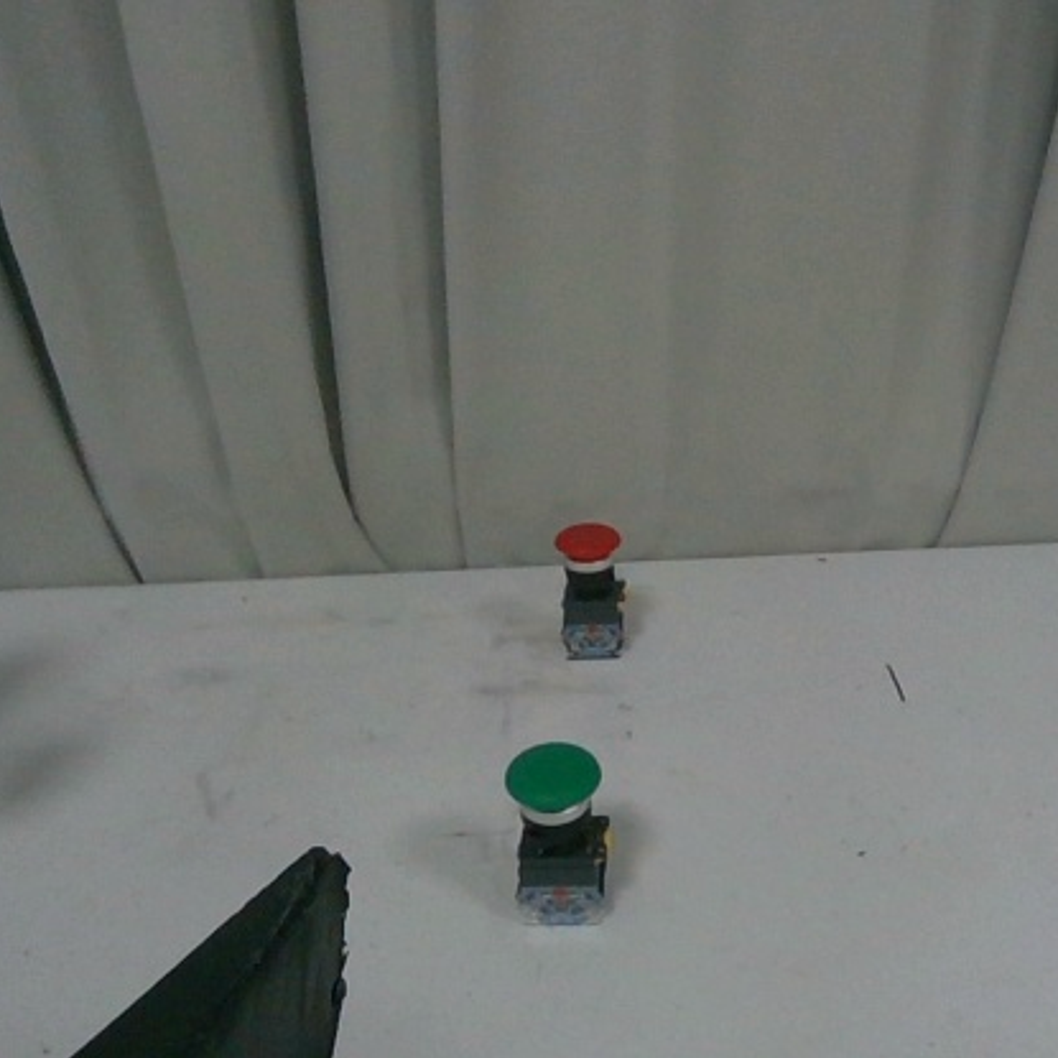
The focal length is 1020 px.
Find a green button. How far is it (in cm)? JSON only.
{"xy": [551, 776], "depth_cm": 40.3}
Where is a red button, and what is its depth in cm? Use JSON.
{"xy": [587, 541], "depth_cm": 58.0}
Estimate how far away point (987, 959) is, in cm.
41.1
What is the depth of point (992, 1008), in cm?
39.1
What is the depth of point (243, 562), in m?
0.70
